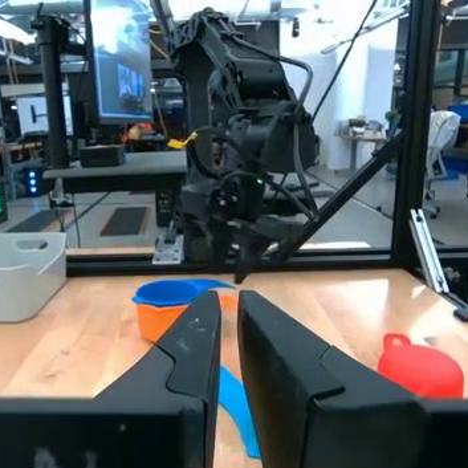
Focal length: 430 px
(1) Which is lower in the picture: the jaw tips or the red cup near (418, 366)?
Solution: the red cup near (418, 366)
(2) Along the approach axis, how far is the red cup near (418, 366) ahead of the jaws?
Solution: 220 millimetres
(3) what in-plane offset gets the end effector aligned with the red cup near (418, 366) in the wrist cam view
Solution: 190 millimetres to the right, 176 millimetres down
